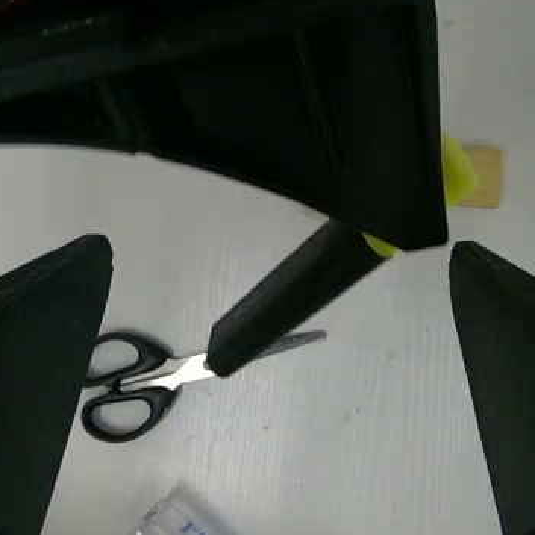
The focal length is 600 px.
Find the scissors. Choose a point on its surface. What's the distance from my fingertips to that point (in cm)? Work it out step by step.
Where the fingertips would meet: pixel (276, 251), depth ≈ 14.9 cm
Scissors: pixel (155, 378), depth ≈ 35.3 cm
Forward = object depth - fingertip depth = 35.3 - 14.9 = 20.4 cm
Right of the fingertips ≈ -8.0 cm
Down from the fingertips ≈ 9.9 cm
Total distance = √(forward² + right² + down²) = √(20.4² + (-8.0)² + 9.9²) = 24.0 cm
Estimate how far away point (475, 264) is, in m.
0.127
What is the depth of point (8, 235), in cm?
39.0
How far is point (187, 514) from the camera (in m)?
0.344
